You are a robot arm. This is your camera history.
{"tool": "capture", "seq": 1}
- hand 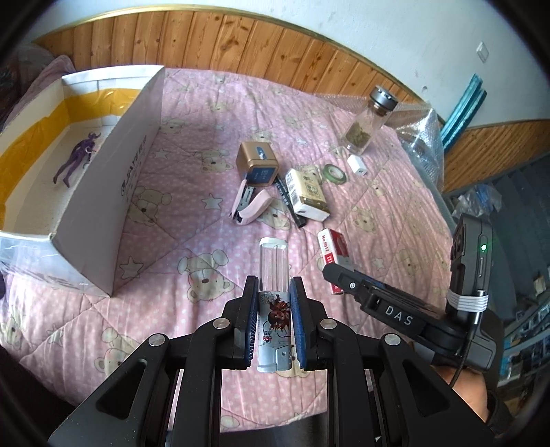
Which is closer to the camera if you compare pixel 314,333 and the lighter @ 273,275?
Pixel 314,333
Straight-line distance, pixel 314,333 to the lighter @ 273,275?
0.053 meters
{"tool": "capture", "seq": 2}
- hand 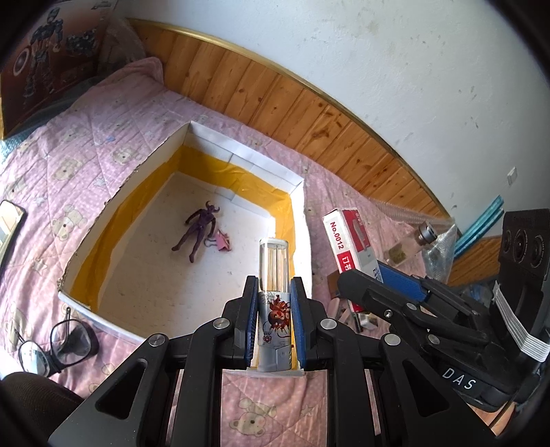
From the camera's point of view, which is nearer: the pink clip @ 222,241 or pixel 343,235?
Pixel 343,235
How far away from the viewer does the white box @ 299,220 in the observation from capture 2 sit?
0.313 meters
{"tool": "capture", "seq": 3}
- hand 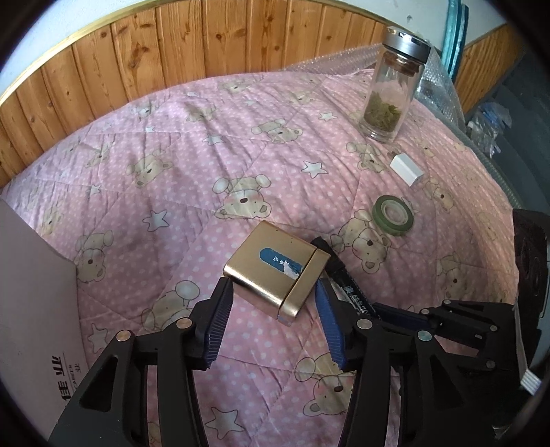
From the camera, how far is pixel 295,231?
0.189 meters
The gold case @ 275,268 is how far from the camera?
0.124 meters
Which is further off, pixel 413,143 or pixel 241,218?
Pixel 413,143
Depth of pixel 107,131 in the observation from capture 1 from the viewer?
0.269 meters
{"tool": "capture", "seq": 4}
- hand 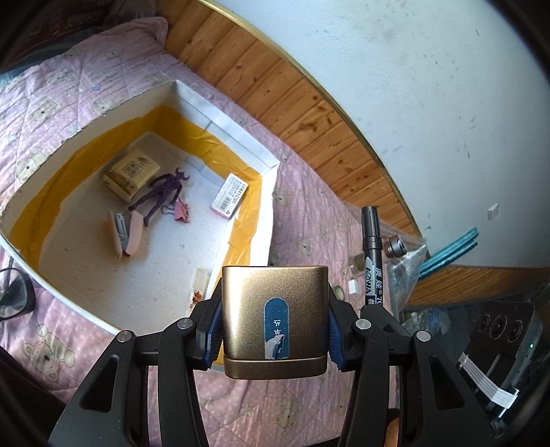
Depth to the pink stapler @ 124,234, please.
0.209 meters
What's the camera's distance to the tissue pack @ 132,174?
0.239 meters
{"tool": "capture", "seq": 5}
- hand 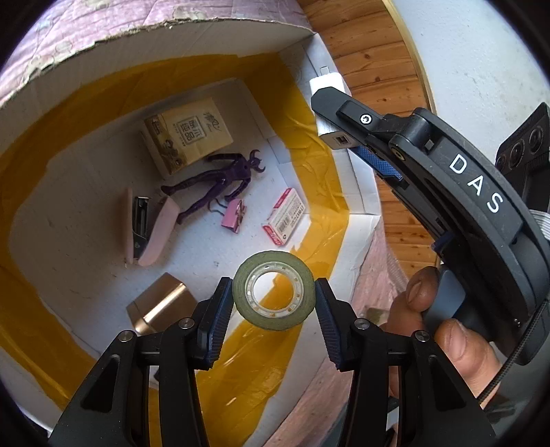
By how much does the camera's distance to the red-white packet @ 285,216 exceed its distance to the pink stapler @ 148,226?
0.121 meters
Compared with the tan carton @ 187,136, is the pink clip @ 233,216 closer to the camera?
No
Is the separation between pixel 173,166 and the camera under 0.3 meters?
Yes
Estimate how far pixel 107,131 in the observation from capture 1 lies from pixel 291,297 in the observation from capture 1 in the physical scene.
0.408 meters
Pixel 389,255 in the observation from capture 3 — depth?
0.182 meters
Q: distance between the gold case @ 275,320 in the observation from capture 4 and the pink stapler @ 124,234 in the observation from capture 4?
0.219 meters
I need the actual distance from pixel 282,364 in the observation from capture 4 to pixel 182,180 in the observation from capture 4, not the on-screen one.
0.314 meters
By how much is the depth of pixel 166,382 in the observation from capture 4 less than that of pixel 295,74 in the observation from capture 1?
0.526 meters
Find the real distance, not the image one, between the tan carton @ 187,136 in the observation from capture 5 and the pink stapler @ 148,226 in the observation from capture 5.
0.081 meters
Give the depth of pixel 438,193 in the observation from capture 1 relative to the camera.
0.632 meters
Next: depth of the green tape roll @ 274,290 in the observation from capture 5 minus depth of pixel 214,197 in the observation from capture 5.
0.031 meters
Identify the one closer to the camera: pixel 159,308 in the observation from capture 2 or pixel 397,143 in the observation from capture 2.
Pixel 159,308 in the observation from capture 2
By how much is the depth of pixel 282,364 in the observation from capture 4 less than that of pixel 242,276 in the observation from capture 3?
0.042 meters
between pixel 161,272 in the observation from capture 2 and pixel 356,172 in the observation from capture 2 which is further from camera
Pixel 356,172 in the observation from capture 2
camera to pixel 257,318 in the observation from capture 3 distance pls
0.149 meters
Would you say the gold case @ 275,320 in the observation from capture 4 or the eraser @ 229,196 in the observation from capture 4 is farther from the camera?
The eraser
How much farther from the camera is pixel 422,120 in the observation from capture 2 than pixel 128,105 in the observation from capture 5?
0.438 meters
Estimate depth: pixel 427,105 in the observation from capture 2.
0.491 meters
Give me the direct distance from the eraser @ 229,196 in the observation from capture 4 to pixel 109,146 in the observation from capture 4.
0.212 meters
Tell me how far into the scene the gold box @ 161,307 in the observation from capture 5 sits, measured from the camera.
0.127 meters
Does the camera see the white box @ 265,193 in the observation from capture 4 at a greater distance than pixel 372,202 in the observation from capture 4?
No
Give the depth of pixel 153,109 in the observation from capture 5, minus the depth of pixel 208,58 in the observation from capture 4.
-0.339 meters
